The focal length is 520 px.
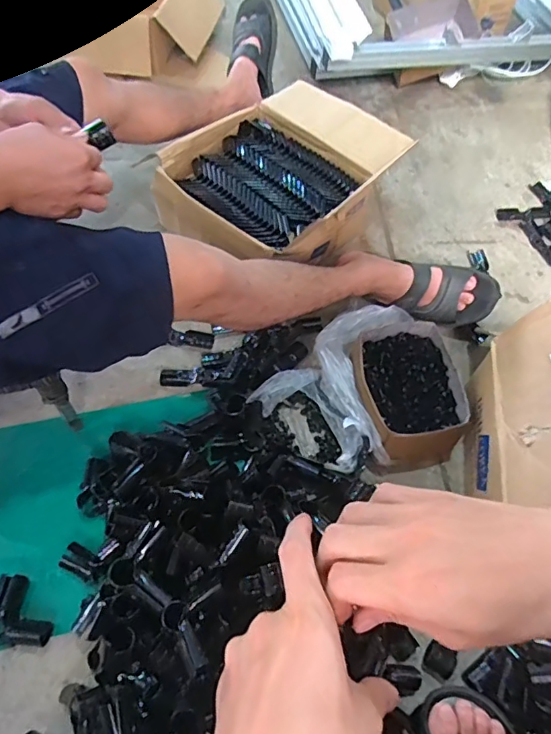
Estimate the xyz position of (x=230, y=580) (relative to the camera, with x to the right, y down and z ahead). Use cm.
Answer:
(-5.0, 24.0, 57.9)

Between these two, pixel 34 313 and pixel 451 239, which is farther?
pixel 451 239

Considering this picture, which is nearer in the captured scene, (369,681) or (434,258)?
(369,681)

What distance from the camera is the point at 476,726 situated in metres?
0.586

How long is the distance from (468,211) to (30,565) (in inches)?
41.80

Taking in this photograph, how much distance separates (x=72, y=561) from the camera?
2.276ft

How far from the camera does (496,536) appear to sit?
271 mm

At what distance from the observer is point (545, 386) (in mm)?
663

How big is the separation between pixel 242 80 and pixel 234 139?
193 mm

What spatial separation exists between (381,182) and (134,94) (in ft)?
1.769

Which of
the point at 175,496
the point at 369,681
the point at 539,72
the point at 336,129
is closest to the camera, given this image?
the point at 369,681

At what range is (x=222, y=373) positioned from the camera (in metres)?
0.845

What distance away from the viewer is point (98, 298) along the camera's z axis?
0.582m

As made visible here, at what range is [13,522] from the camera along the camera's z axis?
0.715 m

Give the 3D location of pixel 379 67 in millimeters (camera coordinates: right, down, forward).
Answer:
(254, -728, 1255)

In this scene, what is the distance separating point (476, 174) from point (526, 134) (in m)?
0.193

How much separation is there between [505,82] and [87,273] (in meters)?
1.348

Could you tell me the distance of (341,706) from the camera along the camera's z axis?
0.818 feet

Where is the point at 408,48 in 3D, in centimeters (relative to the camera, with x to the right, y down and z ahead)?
(31.3, -74.7, 121.2)

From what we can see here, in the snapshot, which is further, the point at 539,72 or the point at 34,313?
the point at 539,72

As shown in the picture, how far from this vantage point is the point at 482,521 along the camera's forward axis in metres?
0.280

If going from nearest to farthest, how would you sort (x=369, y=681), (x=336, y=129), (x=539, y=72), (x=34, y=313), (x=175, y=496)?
1. (x=369, y=681)
2. (x=34, y=313)
3. (x=175, y=496)
4. (x=336, y=129)
5. (x=539, y=72)

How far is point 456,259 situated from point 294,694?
37.71 inches
